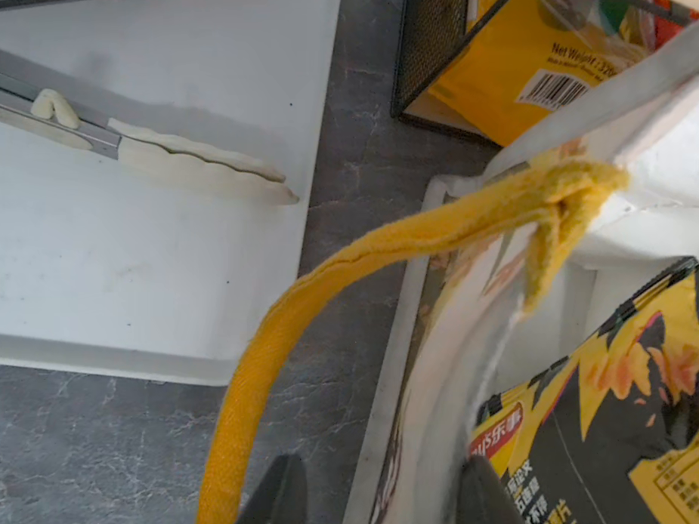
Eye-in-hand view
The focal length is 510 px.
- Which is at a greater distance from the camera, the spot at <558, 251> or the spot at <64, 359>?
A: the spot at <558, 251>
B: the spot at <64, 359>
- B: the spot at <64, 359>
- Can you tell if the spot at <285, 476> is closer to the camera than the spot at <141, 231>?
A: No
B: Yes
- B: Yes
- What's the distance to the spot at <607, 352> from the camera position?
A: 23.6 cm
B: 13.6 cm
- A: 23.6 cm
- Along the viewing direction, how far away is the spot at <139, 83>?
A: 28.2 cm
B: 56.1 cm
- A: 28.2 cm
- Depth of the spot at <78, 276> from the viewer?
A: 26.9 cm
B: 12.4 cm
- A: 26.9 cm
